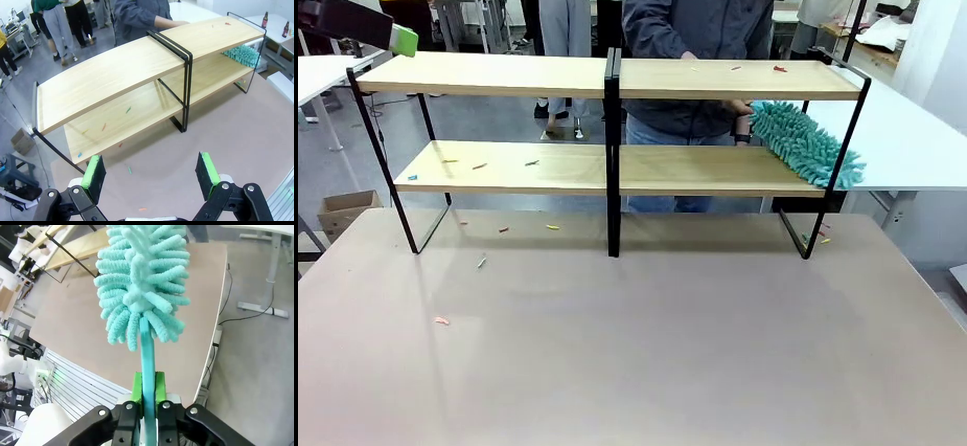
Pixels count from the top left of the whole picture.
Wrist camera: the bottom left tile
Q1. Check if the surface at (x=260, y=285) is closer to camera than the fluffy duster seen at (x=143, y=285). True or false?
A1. False.

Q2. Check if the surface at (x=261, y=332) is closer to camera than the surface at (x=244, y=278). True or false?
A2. True.

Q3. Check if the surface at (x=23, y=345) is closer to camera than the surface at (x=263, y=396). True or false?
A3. False.

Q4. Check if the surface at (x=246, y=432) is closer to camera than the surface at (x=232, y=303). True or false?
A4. True.

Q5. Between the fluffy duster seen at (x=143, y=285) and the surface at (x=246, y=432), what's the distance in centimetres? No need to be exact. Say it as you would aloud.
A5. One hundred thirty centimetres.

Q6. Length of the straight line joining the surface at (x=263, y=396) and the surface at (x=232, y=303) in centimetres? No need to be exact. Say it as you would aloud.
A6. Seventy-nine centimetres.

